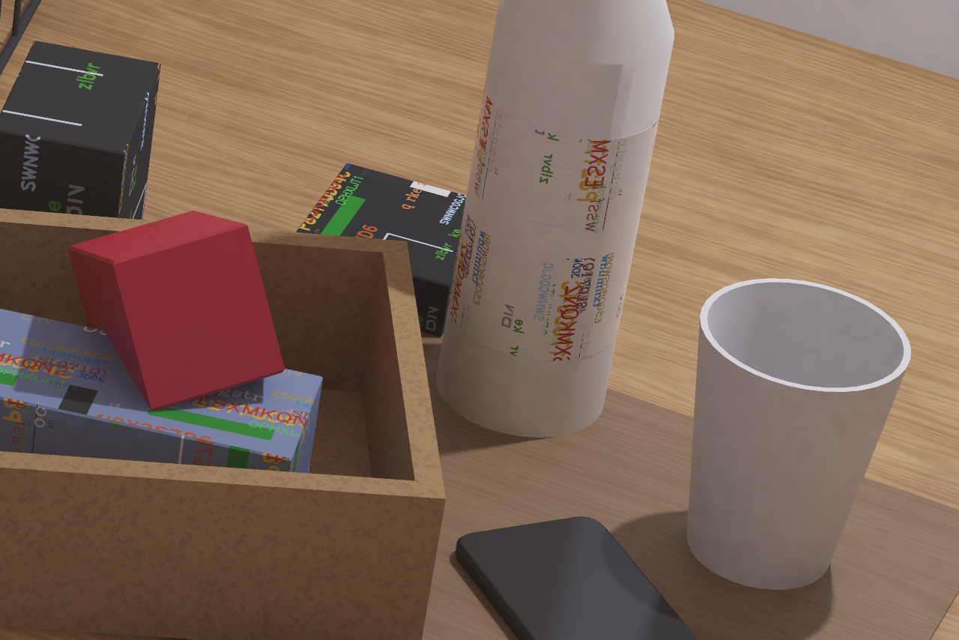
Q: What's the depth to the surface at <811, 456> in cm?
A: It's roughly 160 centimeters from the lens.
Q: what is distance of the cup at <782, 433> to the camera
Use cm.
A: Approximately 160 centimeters.
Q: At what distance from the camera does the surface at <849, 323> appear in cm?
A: 165 centimeters.
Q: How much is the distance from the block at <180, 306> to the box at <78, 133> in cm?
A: The distance is about 18 centimeters.
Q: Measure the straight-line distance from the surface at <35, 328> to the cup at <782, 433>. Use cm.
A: That's roughly 31 centimeters.
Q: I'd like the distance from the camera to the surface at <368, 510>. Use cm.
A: About 153 centimeters from the camera.
